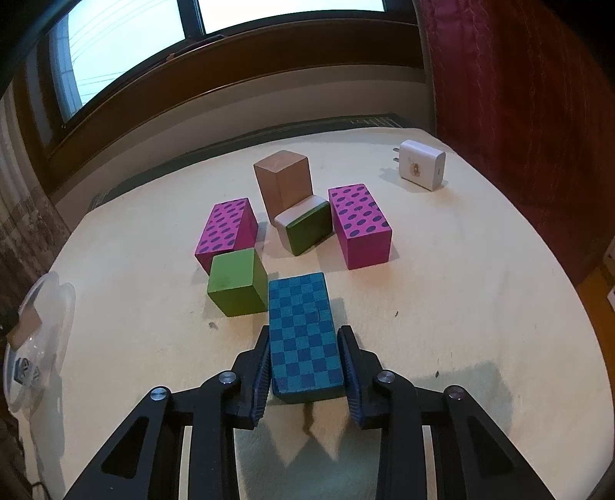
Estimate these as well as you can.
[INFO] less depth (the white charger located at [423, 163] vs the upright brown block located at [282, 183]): The upright brown block.
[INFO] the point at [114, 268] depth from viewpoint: 209 mm.
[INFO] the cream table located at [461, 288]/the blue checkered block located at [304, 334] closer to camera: The blue checkered block.
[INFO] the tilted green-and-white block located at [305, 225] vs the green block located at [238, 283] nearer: The green block.
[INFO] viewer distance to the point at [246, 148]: 350 mm.
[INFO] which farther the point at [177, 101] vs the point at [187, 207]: The point at [177, 101].
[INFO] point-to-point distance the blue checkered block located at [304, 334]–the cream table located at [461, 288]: 108 mm.
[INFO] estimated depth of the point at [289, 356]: 97 mm.
